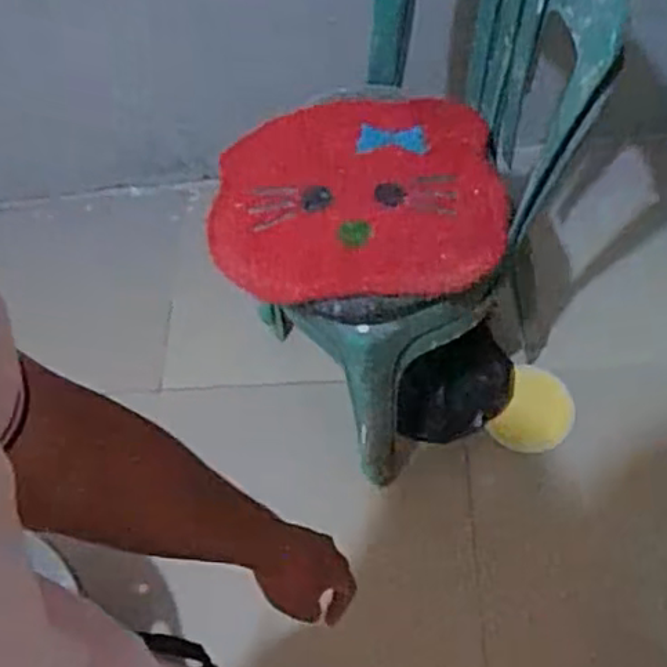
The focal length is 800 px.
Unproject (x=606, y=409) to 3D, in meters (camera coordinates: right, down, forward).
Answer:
(0.586, 0.160, 1.693)

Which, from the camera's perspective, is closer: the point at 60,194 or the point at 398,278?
the point at 398,278

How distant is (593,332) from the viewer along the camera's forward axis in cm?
173.9

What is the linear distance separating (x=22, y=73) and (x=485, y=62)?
89.3 cm

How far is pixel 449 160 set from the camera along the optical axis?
1.165 meters

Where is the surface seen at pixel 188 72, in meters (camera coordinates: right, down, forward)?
(-0.264, -0.481, 1.464)

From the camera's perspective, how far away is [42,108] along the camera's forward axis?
1.650 metres

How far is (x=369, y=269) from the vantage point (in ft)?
3.547

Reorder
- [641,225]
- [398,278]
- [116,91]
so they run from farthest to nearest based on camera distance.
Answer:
[641,225]
[116,91]
[398,278]

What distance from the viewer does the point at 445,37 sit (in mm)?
1244

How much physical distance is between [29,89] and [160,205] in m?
0.383

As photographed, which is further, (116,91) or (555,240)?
(555,240)

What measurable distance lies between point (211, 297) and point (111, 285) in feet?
0.770

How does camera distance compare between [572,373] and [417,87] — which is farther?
[572,373]

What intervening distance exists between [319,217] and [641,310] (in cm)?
93.0

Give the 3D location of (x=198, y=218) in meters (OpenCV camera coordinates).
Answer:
(-0.303, -0.263, 1.827)

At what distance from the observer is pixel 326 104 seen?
4.027 feet

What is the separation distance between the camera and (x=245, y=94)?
4.854ft

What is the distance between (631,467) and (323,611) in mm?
1085

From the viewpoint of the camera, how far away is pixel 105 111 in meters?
1.641

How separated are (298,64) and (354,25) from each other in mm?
143

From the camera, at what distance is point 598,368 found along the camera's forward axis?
171.7 cm

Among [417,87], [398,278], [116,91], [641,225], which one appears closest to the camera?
[398,278]
